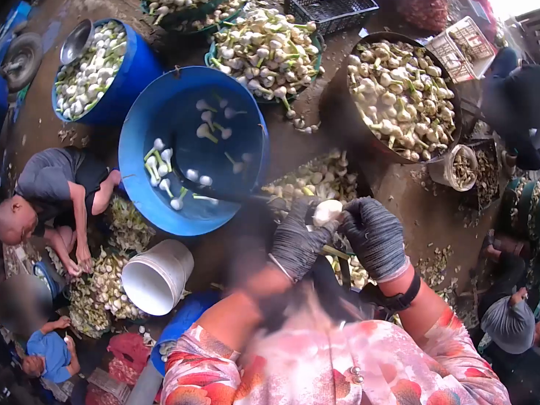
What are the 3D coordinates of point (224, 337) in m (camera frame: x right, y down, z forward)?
(-0.072, 0.200, 0.289)

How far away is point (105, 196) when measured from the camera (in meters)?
0.820

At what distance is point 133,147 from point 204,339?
0.830m

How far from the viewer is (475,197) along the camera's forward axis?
1099 mm

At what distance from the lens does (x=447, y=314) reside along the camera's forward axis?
0.254 metres

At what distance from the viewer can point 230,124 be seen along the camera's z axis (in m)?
0.877

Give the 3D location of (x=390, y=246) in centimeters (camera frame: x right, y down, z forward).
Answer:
(17.3, 6.3, 28.7)

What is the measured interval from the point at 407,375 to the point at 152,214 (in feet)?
2.979

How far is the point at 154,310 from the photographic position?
94.9cm

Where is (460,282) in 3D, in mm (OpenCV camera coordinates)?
(1557, 638, 1263)

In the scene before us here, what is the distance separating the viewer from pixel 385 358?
0.602 feet

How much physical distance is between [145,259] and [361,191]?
42.32 inches

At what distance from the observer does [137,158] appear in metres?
0.849

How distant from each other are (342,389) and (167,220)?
838 mm

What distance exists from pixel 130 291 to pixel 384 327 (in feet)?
3.891

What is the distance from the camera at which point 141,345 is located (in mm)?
1191

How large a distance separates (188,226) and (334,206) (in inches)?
25.95

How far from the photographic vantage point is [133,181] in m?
0.821
